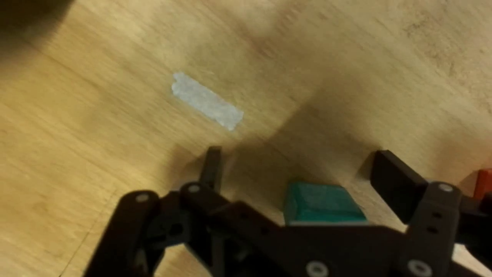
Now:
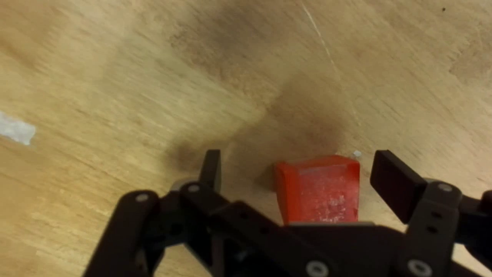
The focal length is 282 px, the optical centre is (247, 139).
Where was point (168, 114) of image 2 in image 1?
[381, 108]
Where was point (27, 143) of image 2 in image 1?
[231, 128]
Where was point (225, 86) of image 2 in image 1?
[450, 82]
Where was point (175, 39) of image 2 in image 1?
[413, 28]
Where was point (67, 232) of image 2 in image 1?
hidden
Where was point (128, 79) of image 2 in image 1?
[351, 68]
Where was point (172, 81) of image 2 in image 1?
[397, 73]
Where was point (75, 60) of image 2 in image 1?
[304, 45]
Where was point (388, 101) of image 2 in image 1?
out of view
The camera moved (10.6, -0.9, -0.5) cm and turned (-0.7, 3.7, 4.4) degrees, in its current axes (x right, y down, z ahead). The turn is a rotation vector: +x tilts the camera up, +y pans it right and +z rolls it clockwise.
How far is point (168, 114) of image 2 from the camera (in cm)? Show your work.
Same point in image 1: (381, 108)
Lens distortion: small
Corrected for the turn = (381, 108) rotated by (0.7, -3.7, -4.4) degrees = (357, 96)
Parallax in x = 357 - 168 = 189 px
Pixels from centre = 357 - 247 = 110 px
Depth = (focal length * move right - pixels from centre * move ahead) / parallax = (282 * 10.6 - 110 * (-0.5)) / 189 = (2989.2 - (-55)) / 189 = 3044.2 / 189 = 16.1 cm
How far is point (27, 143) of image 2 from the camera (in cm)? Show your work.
Same point in image 1: (231, 128)
Lens distortion: small
Corrected for the turn = (231, 128) rotated by (0.7, -3.7, -4.4) degrees = (212, 126)
Parallax in x = 212 - 27 = 185 px
Pixels from centre = 212 - 247 = -35 px
Depth = (focal length * move right - pixels from centre * move ahead) / parallax = (282 * 10.6 - (-35) * (-0.5)) / 185 = (2989.2 - 17.5) / 185 = 2971.7 / 185 = 16.1 cm
